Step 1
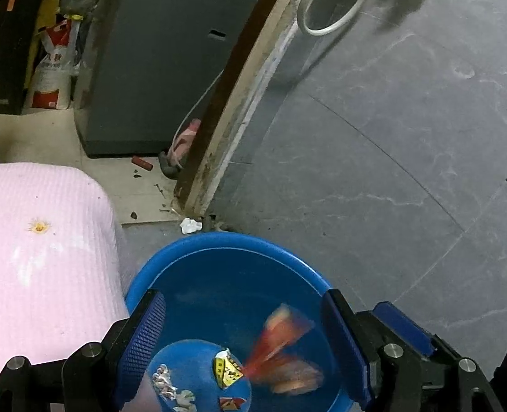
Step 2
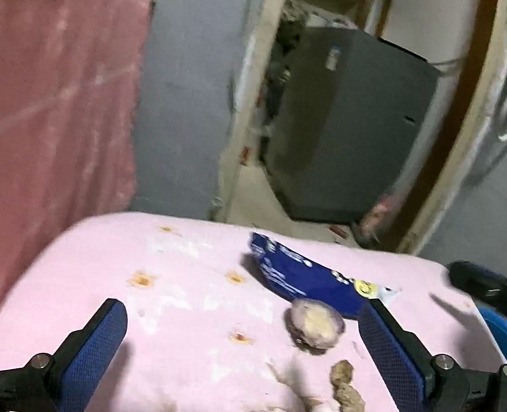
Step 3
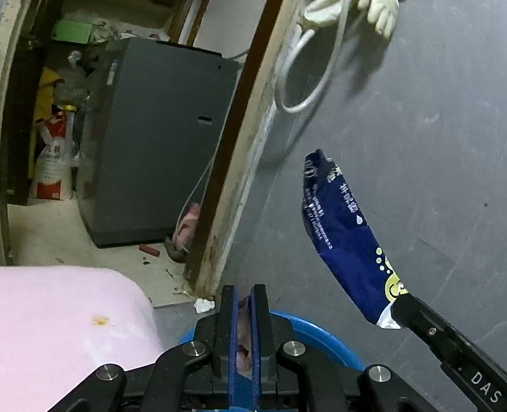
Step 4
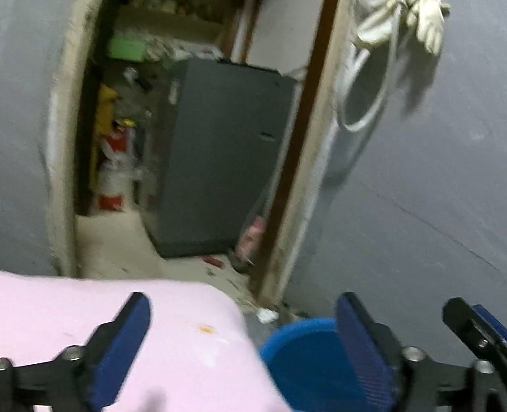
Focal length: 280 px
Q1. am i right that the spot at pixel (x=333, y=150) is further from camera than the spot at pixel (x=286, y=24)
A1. No.

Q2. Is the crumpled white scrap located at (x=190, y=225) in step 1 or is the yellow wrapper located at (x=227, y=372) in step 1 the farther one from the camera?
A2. Seen from the camera, of the crumpled white scrap located at (x=190, y=225) in step 1 and the yellow wrapper located at (x=227, y=372) in step 1 the further one is the crumpled white scrap.

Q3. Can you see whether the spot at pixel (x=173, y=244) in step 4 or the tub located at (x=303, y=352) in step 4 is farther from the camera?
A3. Out of the spot at pixel (x=173, y=244) in step 4 and the tub located at (x=303, y=352) in step 4, the one further from the camera is the spot at pixel (x=173, y=244) in step 4.

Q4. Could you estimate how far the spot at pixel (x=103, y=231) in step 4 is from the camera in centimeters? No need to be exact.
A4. Seen from the camera, the spot at pixel (x=103, y=231) in step 4 lies at a depth of 126 cm.

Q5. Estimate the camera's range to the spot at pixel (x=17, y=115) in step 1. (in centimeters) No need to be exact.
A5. The spot at pixel (x=17, y=115) in step 1 appears at a camera distance of 96 cm.

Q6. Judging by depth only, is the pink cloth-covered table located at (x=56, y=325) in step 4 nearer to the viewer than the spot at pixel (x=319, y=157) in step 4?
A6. Yes.

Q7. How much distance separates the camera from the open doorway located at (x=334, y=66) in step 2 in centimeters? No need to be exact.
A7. Looking through the camera, the open doorway located at (x=334, y=66) in step 2 is about 93 cm away.

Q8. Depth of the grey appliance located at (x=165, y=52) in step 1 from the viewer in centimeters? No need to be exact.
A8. The camera sees the grey appliance located at (x=165, y=52) in step 1 at a depth of 85 cm.

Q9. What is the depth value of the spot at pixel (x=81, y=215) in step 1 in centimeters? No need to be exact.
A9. The spot at pixel (x=81, y=215) in step 1 sits 17 cm from the camera.

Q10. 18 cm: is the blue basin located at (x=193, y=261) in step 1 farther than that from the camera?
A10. Yes.

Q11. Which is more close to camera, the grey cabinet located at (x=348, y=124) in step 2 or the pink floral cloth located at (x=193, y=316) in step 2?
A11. Between the grey cabinet located at (x=348, y=124) in step 2 and the pink floral cloth located at (x=193, y=316) in step 2, the one that comes first in depth is the pink floral cloth.

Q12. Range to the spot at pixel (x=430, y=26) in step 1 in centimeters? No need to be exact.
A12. Seen from the camera, the spot at pixel (x=430, y=26) in step 1 lies at a depth of 44 cm.

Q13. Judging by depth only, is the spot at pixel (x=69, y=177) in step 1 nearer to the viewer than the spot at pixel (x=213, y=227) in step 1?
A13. Yes.

